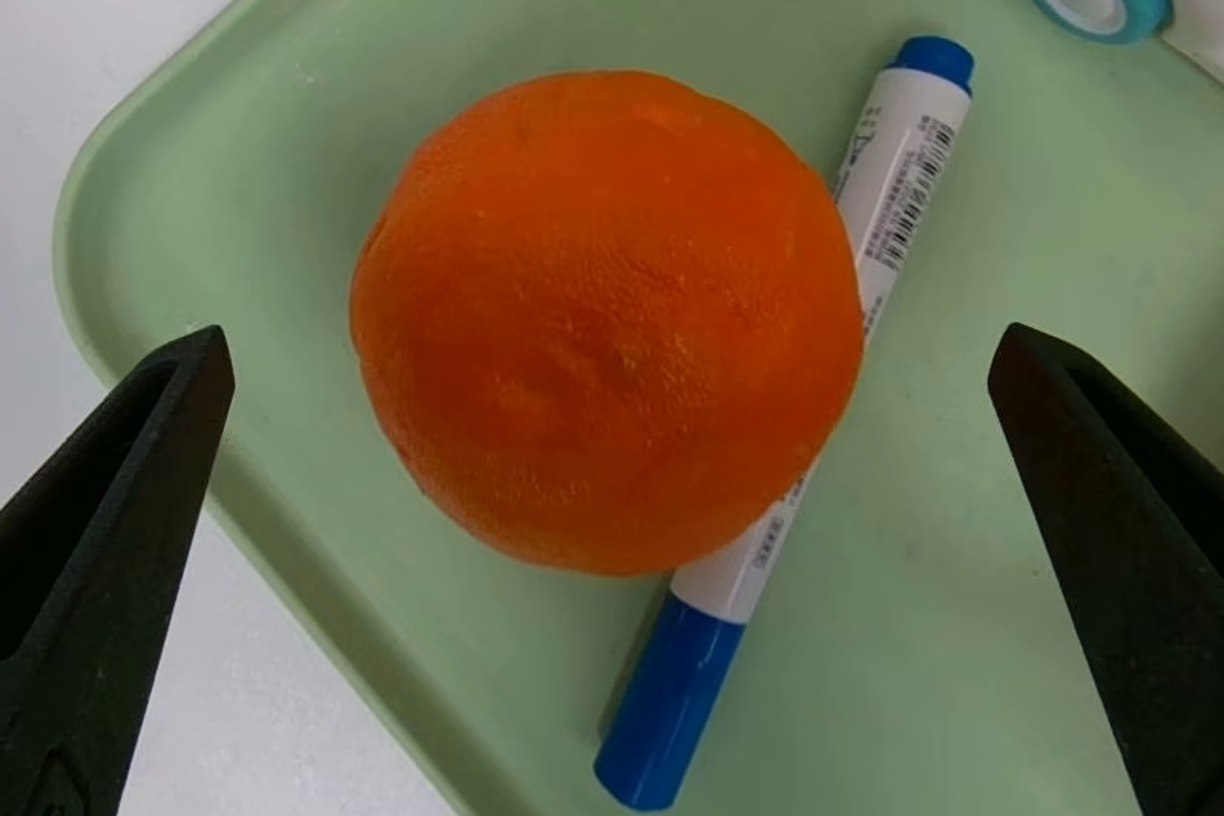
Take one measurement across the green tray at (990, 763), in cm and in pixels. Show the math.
Actual size ≈ 18.3 cm
Edge pixels: (426, 775), (1064, 31)
Size in the image = √((1064 - 426)² + (775 - 31)²) = 980 px
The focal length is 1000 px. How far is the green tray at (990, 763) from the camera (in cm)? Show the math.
Depth = focal length × actual size / size in the image = 1000 × 18.3 / 980 = 18.7 cm
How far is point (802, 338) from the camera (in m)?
0.121
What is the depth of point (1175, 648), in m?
0.082
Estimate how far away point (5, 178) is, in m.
0.198
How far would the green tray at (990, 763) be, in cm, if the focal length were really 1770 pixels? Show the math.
Depth = focal length × actual size / size in the image = 1770 × 18.3 / 980 = 33.1 cm
